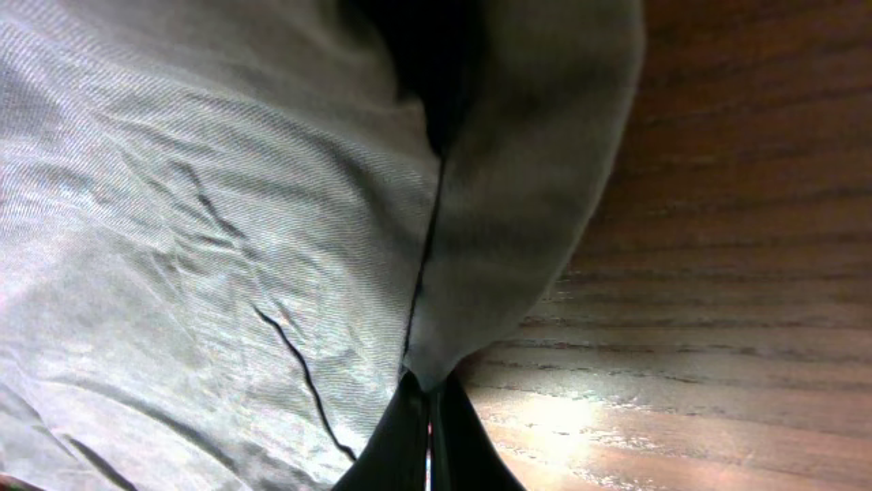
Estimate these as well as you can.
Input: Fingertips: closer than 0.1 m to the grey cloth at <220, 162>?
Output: Yes
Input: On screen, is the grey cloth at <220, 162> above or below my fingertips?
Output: Above
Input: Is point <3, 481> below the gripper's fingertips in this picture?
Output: Yes
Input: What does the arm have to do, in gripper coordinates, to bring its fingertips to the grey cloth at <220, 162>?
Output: Left: 0.039 m, up: 0.051 m and forward: 0.009 m
